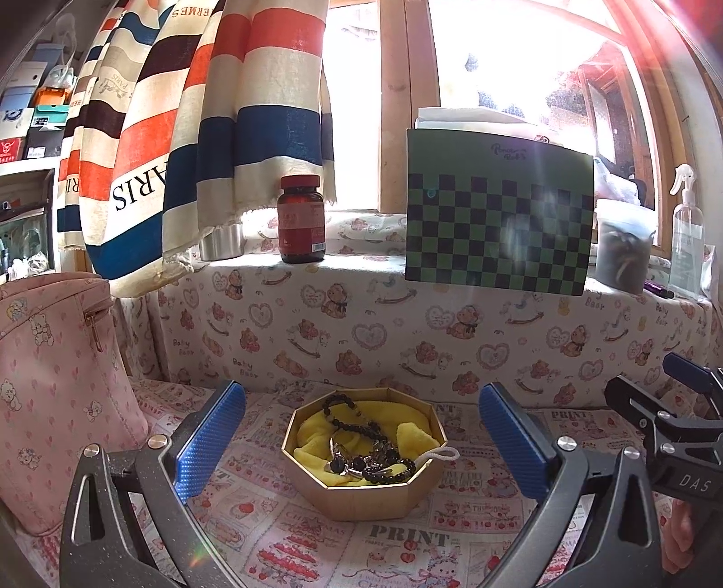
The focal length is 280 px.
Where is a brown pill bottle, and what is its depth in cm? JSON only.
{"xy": [302, 220], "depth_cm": 29.6}
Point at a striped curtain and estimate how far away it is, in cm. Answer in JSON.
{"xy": [203, 113], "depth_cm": 19.6}
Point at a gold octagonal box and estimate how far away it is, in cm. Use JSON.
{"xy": [361, 498], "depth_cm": 14.1}
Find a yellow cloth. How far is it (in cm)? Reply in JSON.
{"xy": [407, 437], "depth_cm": 18.1}
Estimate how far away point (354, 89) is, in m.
0.406
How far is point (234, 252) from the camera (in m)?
0.374
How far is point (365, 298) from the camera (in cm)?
27.7
